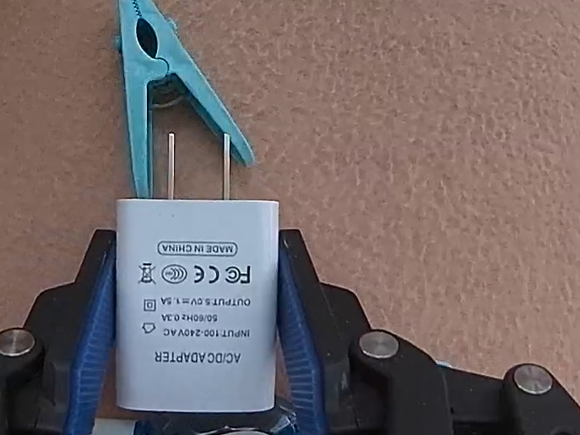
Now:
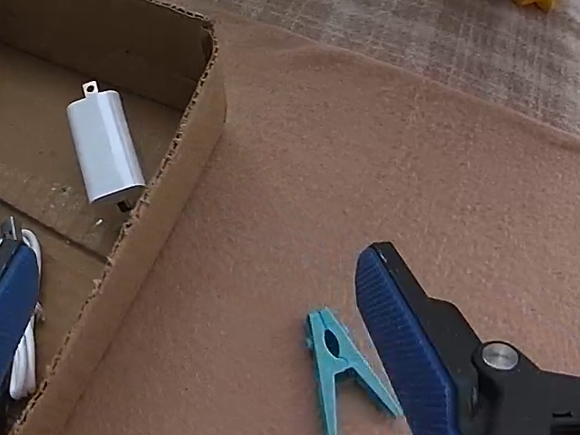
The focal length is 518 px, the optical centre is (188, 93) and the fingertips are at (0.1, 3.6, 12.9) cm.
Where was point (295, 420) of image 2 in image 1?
[95, 159]
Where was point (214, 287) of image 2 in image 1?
out of view
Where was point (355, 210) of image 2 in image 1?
out of view
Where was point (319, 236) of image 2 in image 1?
out of view
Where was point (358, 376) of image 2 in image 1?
[183, 87]
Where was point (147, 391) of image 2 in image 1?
out of view
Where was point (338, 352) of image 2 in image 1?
[154, 51]
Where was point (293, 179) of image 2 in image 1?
out of view
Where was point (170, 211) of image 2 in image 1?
out of view
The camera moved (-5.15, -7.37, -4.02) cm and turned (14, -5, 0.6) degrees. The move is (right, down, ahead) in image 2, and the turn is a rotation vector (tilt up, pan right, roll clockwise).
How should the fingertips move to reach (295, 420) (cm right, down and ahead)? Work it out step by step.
Match in image 1: (95, 159)
Lens distortion: too large to triangulate
Depth: about 16.1 cm
Right of the camera: about 3.9 cm
Down from the camera: about 12.1 cm
Offset = (right, down, depth) - fingertips = (3.9, 12.1, 16.1) - (0.1, 3.6, 12.9) = (3.8, 8.5, 3.2) cm
Between the fingers? no
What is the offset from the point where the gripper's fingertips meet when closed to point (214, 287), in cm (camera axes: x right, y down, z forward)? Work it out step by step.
Match in image 1: out of view, so can't triangulate
Depth: about 19.9 cm
Right of the camera: about 1.1 cm
Down from the camera: about 7.9 cm
Offset = (right, down, depth) - fingertips = (1.1, 7.9, 19.9) - (0.1, 3.6, 12.9) = (1.0, 4.3, 7.0) cm
Between the fingers? no
